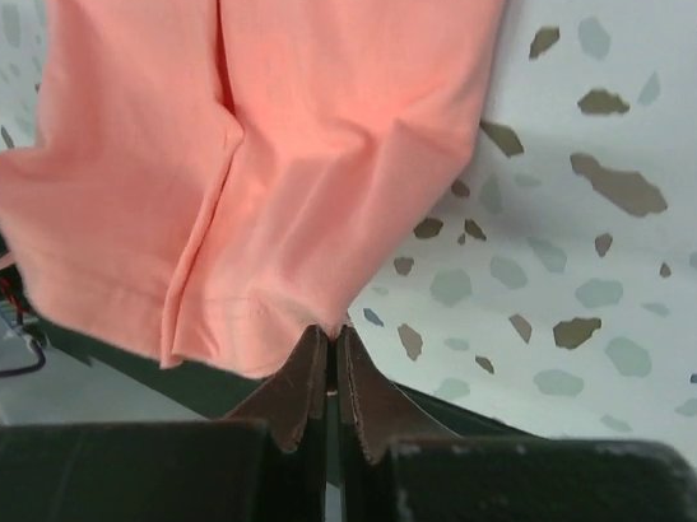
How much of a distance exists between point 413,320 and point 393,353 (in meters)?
0.03

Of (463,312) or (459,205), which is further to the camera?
(463,312)

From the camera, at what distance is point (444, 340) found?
22.7cm

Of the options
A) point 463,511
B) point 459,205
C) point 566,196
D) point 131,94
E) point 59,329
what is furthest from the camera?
point 59,329

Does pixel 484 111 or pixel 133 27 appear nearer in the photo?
pixel 484 111

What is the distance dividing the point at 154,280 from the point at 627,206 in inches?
7.08

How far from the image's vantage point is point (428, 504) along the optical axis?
0.099 ft

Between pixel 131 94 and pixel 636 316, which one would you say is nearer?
pixel 636 316

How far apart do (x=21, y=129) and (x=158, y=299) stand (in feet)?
0.69

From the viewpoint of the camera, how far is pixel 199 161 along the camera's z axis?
0.760ft

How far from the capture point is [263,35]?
19.5 cm

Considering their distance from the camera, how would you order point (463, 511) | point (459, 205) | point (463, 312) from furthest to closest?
point (463, 312)
point (459, 205)
point (463, 511)

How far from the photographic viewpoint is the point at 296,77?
0.20m

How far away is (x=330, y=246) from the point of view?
159 mm

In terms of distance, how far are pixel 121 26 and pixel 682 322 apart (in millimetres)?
258

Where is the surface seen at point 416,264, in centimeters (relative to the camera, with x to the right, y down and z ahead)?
(2.9, 0.1, 21.4)

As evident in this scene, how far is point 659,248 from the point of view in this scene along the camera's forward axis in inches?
6.31

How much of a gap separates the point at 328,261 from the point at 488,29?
0.08 m

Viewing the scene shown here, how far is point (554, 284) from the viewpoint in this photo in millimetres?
185

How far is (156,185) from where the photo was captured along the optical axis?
9.04 inches

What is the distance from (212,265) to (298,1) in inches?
4.18

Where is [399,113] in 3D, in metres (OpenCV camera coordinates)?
(0.018, -0.051, 0.177)

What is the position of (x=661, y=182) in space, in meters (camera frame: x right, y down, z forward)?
(0.094, -0.023, 0.151)
